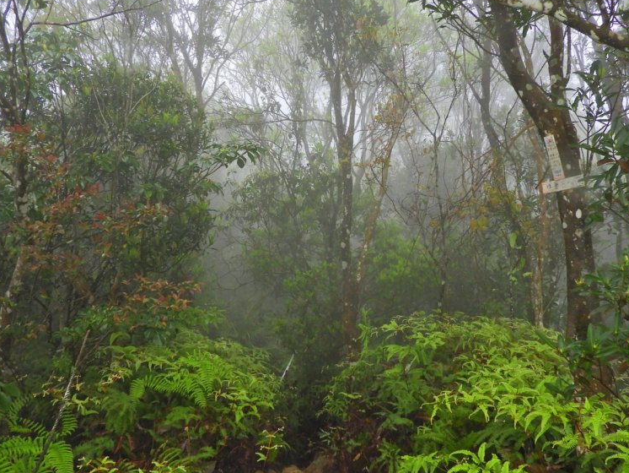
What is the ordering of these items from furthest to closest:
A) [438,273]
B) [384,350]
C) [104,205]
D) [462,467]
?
[438,273] → [104,205] → [384,350] → [462,467]

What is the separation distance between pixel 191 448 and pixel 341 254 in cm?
385

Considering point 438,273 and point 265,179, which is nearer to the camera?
point 438,273

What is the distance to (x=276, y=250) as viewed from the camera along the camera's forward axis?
8.88 metres

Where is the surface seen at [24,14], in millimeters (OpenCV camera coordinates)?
(-2525, -1930, 3946)

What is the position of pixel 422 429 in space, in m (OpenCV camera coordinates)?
(0.82, 1.47, 3.49)

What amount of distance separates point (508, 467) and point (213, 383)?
2.45m

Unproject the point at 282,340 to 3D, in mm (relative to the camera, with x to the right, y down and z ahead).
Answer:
(-474, 1513, 6647)

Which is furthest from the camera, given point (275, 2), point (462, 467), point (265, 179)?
point (275, 2)

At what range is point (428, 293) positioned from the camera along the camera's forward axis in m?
7.83

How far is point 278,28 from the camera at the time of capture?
46.9 ft

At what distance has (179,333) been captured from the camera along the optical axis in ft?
17.5

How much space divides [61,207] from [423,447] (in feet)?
12.1

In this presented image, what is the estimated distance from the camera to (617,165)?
2.79 m

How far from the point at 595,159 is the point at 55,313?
7709 millimetres

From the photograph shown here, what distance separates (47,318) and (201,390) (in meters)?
2.19

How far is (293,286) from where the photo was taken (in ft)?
23.9

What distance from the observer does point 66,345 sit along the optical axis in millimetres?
4511

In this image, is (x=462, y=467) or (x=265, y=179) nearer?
(x=462, y=467)

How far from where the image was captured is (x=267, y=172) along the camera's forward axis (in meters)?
9.06

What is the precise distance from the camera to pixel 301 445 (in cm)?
501

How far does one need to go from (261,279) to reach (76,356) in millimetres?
4407

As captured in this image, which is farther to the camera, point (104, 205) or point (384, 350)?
point (104, 205)
